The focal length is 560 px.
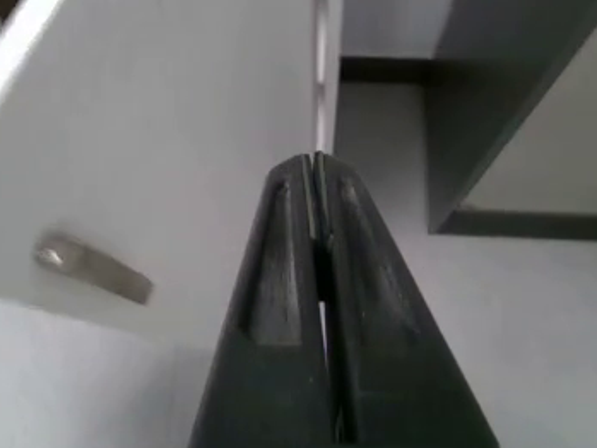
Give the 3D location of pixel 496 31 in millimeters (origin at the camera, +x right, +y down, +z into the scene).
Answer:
(225, -220, 644)

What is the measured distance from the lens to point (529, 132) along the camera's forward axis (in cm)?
61.4

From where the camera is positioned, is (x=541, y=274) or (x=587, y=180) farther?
(x=541, y=274)

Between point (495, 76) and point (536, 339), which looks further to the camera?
point (536, 339)

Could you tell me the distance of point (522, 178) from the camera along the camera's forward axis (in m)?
0.740

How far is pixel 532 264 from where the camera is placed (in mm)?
1027

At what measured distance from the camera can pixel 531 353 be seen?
3.272 ft

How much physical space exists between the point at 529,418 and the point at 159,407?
630mm

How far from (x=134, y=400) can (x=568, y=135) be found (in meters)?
0.804

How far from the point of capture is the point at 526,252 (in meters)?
1.033

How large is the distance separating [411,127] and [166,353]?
2.028ft

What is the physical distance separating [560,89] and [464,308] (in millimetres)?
561

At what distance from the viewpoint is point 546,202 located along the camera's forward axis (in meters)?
0.825

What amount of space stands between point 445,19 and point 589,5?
0.529 m

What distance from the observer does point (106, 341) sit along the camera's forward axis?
1015 millimetres

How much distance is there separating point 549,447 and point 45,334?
0.899 meters

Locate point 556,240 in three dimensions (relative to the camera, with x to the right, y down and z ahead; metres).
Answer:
(0.460, 0.028, 1.031)

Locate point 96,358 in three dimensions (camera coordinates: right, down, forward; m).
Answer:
(-0.366, 0.242, 1.012)

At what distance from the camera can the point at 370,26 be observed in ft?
3.172

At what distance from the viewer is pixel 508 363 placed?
0.995 m
